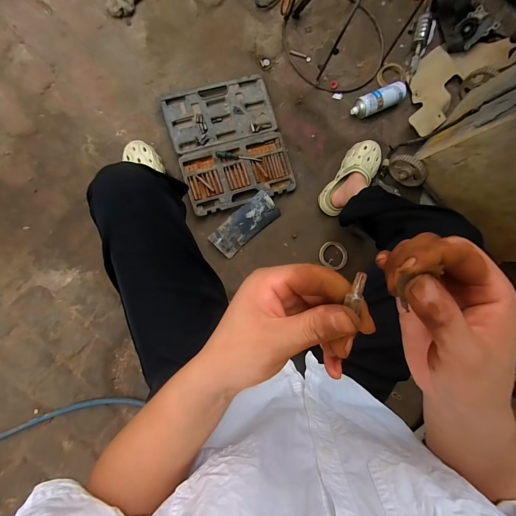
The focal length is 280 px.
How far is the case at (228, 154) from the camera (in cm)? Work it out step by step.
Edge pixels: (207, 86), (243, 204)
True span across the view ≈ 39.7 cm
Span in the image = √((243 - 207)² + (204 - 86)²) = 123 px
Depth = focal length · true span / span in the image = 280 · 39.7 / 123 = 90.4 cm
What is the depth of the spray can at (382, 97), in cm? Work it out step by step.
Edge pixels: (350, 113), (406, 88)
True span across the view ≈ 20.7 cm
Span in the image = √((406 - 350)² + (113 - 88)²) = 61 px
Depth = focal length · true span / span in the image = 280 · 20.7 / 61 = 95.0 cm
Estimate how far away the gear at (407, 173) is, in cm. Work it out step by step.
Edge pixels: (388, 170), (427, 170)
True span across the view ≈ 12.6 cm
Span in the image = 427 - 388 = 39 px
Depth = focal length · true span / span in the image = 280 · 12.6 / 39 = 90.5 cm
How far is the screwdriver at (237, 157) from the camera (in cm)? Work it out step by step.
Edge pixels: (215, 154), (261, 159)
True span across the view ≈ 14.4 cm
Span in the image = √((261 - 215)² + (159 - 154)²) = 46 px
Depth = focal length · true span / span in the image = 280 · 14.4 / 46 = 87.7 cm
